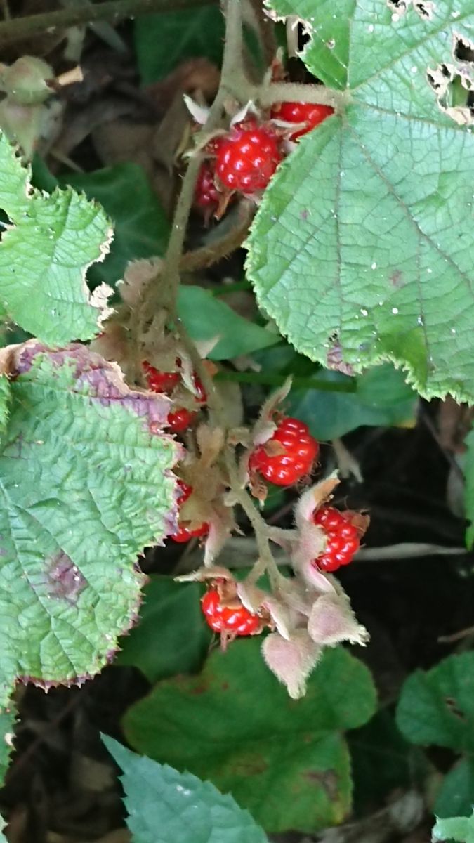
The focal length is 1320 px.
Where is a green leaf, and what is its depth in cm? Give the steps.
Pixel: (260, 733)
Opposite edges: (129, 709), (347, 750)
Size in pixels = √((347 − 129)² + (750 − 709)²) = 222 px
True size ≈ 4.5 cm
Depth = focal length × true size ÷ size in pixels = 1320 × 4.5 ÷ 222 = 26.8 cm
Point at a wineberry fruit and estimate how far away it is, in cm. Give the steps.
Pixel: (288, 454)
Opposite edges: (262, 476), (309, 430)
Size in pixels = √((309 − 262)² + (476 − 430)²) = 66 px
True size ≈ 1.1 cm
Depth = focal length × true size ÷ size in pixels = 1320 × 1.1 ÷ 66 = 22.0 cm
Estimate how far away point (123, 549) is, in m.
0.220
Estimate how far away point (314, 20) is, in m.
0.211
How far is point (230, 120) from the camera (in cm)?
22.0
